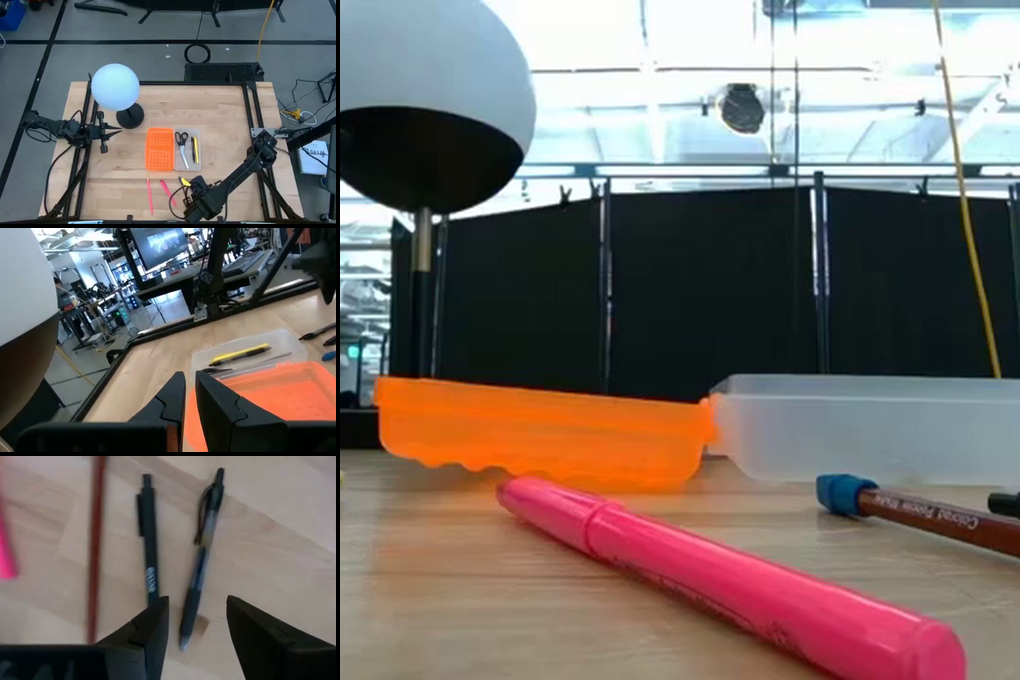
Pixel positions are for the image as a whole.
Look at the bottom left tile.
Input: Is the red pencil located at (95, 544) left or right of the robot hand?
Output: left
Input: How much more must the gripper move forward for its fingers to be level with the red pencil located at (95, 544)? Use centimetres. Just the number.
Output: 4.6
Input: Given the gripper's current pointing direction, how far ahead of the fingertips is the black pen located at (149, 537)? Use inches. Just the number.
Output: 1.8
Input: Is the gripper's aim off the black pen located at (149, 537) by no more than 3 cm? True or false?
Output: false
